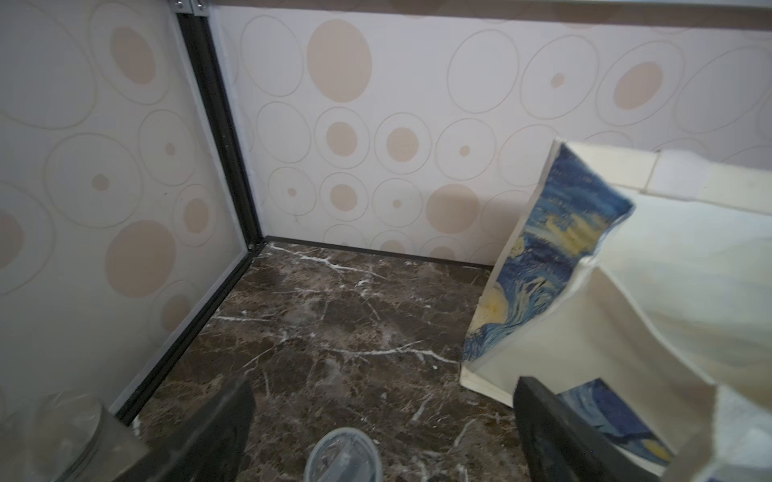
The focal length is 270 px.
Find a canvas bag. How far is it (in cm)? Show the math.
Pixel: (572, 332)
Endpoints: (614, 391), (671, 153)
Size in pixels = √((671 - 614)² + (391 - 153)²) = 245 px
Actual size ≈ 18.6 cm
Depth = focal length × actual size / size in pixels = 270 × 18.6 / 245 = 20.5 cm
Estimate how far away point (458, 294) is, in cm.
49.6
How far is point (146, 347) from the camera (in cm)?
40.3
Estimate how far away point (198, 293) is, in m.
0.501
